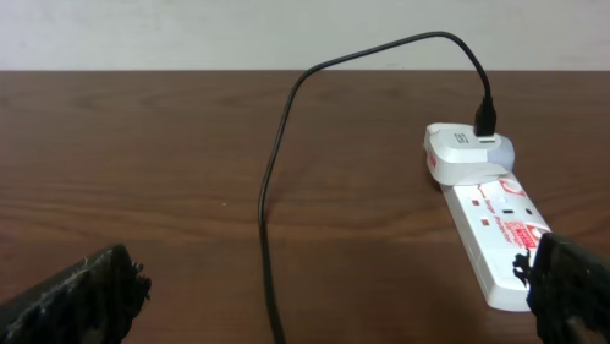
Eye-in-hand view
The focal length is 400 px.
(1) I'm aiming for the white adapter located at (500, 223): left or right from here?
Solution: right
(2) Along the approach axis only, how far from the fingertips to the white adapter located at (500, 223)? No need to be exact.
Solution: 7 inches
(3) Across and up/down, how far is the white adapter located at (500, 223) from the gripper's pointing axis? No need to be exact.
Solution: right: 5 inches / down: 5 inches
